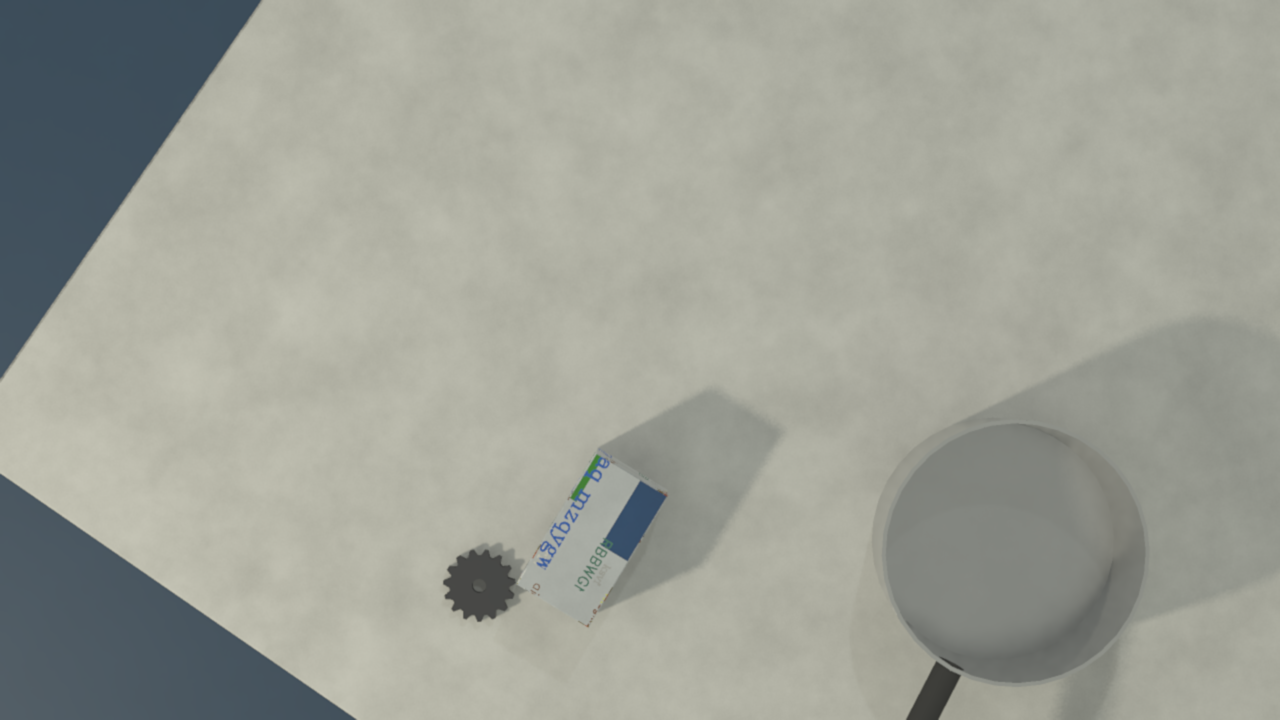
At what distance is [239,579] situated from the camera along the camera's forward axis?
6.650 feet

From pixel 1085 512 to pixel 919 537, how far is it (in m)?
0.132

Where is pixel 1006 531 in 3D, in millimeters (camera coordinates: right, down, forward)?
(289, 135, 2022)

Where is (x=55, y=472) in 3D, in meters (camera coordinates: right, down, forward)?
(-0.462, 0.089, 2.026)

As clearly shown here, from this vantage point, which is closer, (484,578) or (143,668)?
(484,578)

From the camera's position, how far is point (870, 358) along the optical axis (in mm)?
2024

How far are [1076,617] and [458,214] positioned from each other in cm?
58.2

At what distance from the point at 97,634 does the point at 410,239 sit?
837 millimetres

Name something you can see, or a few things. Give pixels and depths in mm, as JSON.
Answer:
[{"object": "box", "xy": [593, 537], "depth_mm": 1947}]

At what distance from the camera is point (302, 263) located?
2023 mm

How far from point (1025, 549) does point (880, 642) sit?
136 mm

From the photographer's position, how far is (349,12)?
2.020 metres

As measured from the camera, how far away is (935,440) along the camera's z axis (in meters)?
1.958

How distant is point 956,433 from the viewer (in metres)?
1.913

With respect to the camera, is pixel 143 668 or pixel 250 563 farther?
pixel 143 668

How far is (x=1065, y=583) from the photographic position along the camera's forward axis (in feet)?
6.637

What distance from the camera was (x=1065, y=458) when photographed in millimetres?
2022

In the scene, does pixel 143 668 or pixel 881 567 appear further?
pixel 143 668
